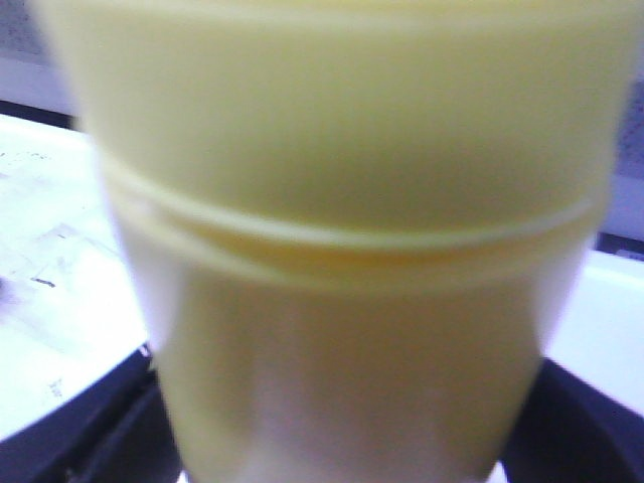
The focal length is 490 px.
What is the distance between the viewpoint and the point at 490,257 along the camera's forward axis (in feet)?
0.575

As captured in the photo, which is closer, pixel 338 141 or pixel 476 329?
pixel 476 329

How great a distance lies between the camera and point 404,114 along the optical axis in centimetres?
14.7

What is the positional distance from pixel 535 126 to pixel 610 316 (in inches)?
4.26

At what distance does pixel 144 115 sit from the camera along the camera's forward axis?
182 mm

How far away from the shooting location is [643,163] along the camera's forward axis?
240 mm

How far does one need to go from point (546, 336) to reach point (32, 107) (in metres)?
0.399

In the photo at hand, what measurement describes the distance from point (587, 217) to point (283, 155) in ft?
0.590

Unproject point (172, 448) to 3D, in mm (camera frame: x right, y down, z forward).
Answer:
(-30, 45, 103)

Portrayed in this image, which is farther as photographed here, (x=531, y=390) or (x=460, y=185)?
(x=460, y=185)

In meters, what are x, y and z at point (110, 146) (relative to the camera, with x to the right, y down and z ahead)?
(-0.104, -0.042, 0.249)

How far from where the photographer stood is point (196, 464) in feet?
0.297

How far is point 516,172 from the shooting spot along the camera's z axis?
7.44 inches

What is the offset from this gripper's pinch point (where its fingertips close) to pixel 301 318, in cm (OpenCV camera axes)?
(-0.6, -1.6, -2.9)

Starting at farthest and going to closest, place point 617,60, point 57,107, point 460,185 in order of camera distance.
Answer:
point 57,107 → point 617,60 → point 460,185

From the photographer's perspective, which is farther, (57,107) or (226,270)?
(57,107)

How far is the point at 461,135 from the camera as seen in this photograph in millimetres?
161

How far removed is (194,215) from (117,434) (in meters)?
0.090

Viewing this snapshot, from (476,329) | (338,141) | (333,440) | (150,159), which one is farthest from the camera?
(150,159)

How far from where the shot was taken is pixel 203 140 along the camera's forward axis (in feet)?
0.519

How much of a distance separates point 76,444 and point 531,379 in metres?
0.074

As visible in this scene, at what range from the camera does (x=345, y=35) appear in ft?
0.461

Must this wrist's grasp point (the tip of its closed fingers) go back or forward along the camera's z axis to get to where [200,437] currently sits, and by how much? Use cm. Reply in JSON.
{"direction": "back", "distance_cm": 2.9}

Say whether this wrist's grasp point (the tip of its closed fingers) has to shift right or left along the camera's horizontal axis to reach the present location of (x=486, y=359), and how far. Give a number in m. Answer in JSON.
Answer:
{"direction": "right", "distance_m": 0.029}

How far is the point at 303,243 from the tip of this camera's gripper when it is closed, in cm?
3.4

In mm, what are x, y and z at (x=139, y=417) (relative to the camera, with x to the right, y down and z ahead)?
(-32, 33, 89)

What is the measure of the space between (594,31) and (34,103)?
1.254 ft
